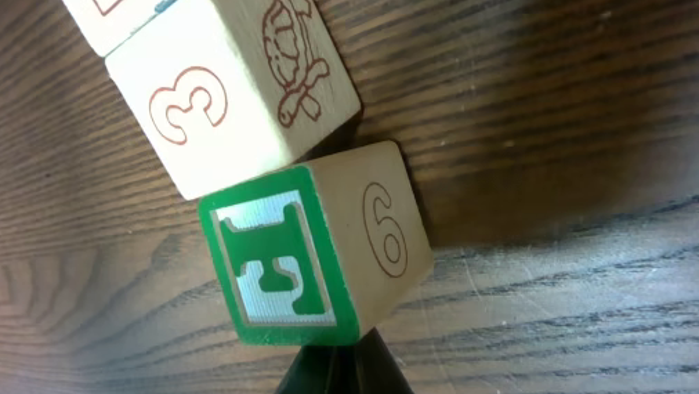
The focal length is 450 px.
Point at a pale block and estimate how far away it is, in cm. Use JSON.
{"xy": [319, 248], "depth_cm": 7.5}
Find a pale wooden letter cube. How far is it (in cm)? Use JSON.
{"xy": [230, 76], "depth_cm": 7.3}
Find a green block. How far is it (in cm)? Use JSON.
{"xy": [276, 263], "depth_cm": 8.0}
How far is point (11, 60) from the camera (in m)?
0.147
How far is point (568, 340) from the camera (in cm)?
10.0
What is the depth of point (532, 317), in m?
0.101
